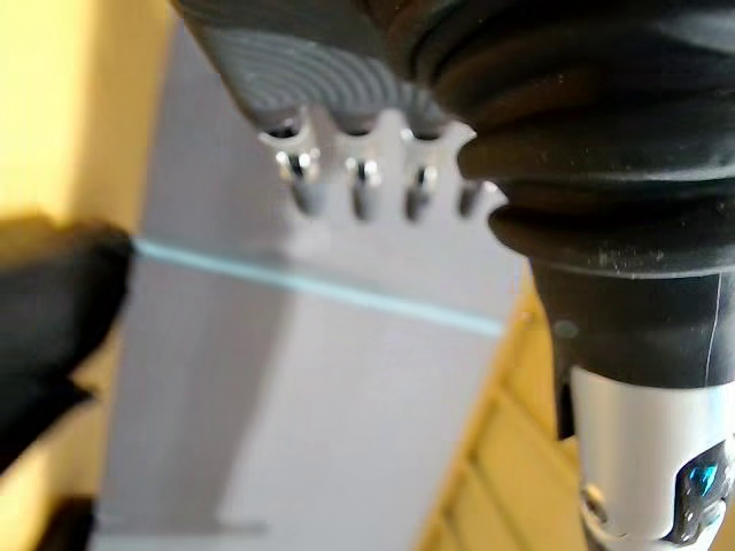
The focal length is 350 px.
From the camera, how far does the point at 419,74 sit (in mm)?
71

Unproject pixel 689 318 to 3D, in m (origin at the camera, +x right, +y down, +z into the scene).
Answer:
(0.057, 0.006, 0.064)

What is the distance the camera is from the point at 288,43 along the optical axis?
80mm

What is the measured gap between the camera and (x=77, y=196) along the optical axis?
0.283 meters

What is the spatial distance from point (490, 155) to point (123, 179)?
425 mm

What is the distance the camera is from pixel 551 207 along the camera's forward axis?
2.63 inches

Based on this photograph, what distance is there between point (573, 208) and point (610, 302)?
0.022 meters

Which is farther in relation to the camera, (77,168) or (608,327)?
(77,168)

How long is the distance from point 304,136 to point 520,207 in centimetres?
8.3

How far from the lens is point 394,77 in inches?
3.33

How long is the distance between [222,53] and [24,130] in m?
0.205

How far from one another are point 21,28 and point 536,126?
0.256 meters

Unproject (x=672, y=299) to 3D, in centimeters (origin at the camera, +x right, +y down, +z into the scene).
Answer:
(5.4, 0.3, 6.4)

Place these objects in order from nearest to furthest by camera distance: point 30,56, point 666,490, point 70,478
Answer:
point 666,490, point 30,56, point 70,478

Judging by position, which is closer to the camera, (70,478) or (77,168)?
(77,168)

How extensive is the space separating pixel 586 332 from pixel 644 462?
38 millimetres

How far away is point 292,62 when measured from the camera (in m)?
0.088

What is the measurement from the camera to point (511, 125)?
0.064 meters

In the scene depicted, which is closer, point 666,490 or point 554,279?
point 554,279

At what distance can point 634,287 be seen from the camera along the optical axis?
0.066 meters

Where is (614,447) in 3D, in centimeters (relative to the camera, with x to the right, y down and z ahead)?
(5.8, 4.0, 8.5)

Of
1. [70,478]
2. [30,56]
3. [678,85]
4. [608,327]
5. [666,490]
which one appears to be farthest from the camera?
[70,478]

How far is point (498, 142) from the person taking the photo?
0.066 metres
